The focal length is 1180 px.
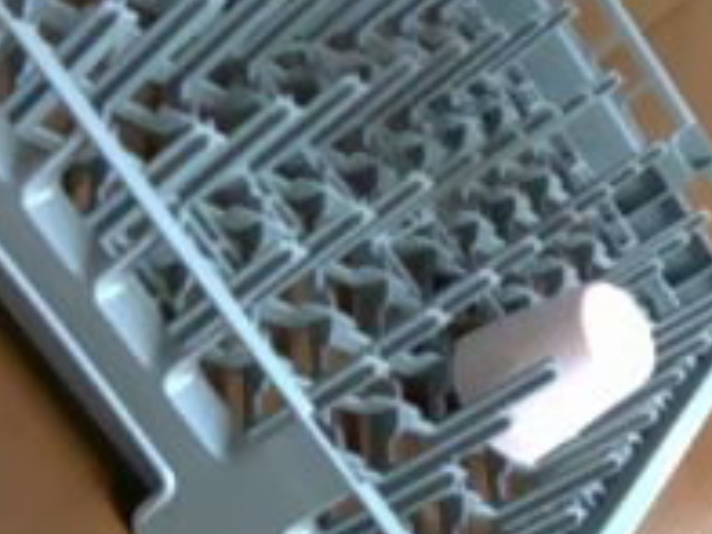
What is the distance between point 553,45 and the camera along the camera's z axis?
2.648ft

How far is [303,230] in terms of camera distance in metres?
0.616

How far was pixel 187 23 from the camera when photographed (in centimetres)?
52.6

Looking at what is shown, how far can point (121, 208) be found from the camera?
1.422 ft

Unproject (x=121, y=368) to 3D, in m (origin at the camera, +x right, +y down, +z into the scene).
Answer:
(-0.079, 0.037, 0.453)

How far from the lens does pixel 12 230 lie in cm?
45.4

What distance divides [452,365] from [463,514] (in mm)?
83

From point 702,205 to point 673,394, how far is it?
155 mm

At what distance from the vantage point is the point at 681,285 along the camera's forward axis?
80.7 centimetres

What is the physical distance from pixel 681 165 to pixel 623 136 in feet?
0.151

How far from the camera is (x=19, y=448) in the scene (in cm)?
46.9

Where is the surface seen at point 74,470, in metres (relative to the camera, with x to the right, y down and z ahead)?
(-0.102, 0.078, 0.478)

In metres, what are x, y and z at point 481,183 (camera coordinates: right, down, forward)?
(0.079, -0.051, 0.738)

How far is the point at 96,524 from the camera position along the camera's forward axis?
0.471 meters

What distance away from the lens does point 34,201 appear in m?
0.448

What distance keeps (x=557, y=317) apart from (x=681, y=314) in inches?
9.00

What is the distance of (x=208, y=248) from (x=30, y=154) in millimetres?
116

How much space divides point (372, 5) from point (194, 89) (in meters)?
0.164
